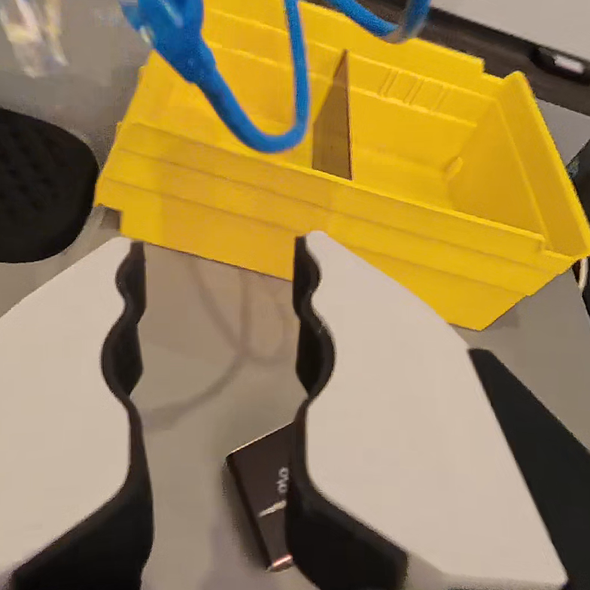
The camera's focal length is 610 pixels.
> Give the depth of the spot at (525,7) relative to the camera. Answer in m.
Approx. 2.829 meters.
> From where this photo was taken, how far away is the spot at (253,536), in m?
Approx. 0.301 meters.
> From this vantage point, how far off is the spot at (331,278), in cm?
Approx. 11.3 centimeters.
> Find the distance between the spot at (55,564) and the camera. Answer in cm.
Approx. 6.4 centimeters.
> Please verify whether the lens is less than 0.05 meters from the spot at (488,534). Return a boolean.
False
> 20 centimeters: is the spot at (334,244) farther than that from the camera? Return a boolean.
False
